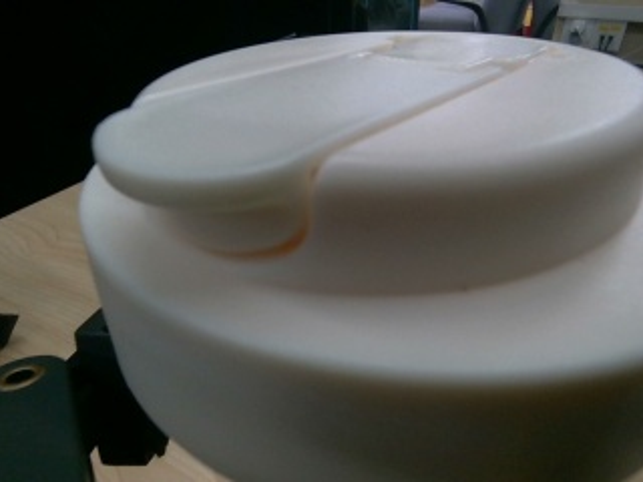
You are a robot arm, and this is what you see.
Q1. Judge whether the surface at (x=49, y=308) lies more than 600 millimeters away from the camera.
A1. no

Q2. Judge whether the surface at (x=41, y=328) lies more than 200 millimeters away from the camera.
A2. yes

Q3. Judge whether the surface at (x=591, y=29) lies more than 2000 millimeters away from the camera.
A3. no

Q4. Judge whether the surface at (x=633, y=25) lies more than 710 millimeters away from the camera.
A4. yes

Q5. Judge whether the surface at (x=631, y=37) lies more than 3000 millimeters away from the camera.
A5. no

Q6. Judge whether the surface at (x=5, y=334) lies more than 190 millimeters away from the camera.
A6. yes

